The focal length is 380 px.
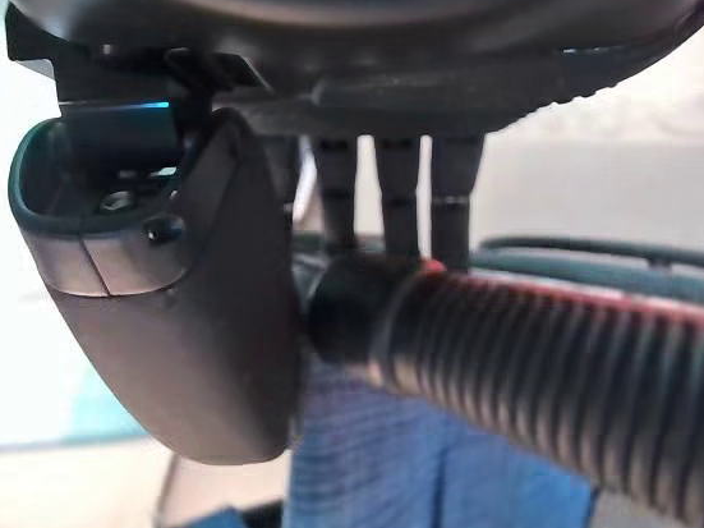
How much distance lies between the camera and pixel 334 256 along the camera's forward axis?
0.330 ft

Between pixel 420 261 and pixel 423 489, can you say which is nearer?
pixel 420 261

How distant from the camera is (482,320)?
2.73 inches

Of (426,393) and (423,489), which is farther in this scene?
(423,489)

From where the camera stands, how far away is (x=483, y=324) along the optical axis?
69 mm

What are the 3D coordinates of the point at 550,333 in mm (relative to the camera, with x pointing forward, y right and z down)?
(64, 32, 11)

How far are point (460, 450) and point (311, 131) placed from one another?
0.385 feet

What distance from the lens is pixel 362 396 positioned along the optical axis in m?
0.097

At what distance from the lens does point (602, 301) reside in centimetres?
6.5

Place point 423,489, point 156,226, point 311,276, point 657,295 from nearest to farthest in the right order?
point 156,226 → point 311,276 → point 423,489 → point 657,295

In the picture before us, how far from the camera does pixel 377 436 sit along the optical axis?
10.6cm

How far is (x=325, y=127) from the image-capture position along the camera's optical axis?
78 mm

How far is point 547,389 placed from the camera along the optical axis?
0.065 meters

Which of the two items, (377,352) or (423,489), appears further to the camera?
(423,489)

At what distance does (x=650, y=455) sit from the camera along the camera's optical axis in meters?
0.058

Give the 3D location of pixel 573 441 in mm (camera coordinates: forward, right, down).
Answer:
(64, 36, 29)

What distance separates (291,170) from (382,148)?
0.105ft

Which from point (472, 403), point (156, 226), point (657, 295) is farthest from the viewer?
point (657, 295)

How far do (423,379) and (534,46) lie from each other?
0.196 feet

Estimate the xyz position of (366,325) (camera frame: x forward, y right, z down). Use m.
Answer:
(0.082, 0.003, 0.013)

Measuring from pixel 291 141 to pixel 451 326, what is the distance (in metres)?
0.060

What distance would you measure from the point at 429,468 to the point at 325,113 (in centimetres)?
11.6
